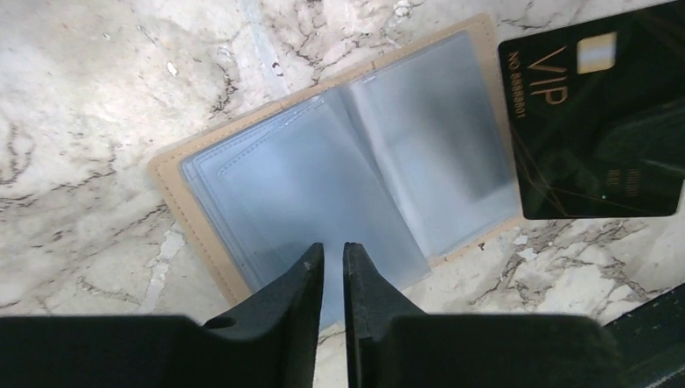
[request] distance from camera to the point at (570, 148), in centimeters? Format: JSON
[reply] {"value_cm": 13}
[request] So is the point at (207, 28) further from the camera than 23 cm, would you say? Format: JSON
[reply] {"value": false}
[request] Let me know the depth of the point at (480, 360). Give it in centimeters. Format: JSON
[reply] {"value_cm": 3}
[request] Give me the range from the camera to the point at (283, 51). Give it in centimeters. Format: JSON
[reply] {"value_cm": 16}
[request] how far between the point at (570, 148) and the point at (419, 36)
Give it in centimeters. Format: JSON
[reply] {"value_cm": 8}
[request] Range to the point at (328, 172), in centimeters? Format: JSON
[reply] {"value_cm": 17}
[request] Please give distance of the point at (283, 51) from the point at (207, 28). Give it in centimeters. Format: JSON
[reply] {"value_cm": 3}
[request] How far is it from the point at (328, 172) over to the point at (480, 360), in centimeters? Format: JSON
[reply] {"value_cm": 14}
